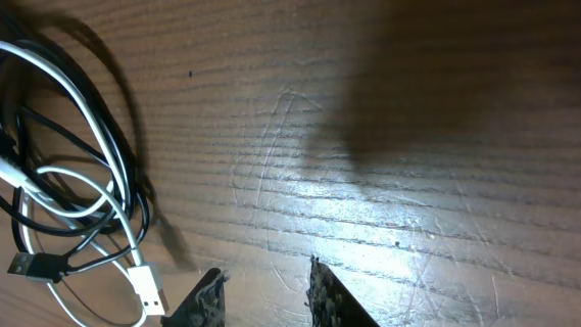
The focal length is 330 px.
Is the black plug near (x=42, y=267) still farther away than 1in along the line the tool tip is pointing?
Yes.

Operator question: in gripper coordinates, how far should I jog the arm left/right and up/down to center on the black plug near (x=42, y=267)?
Left 11.5cm and down 4.2cm.

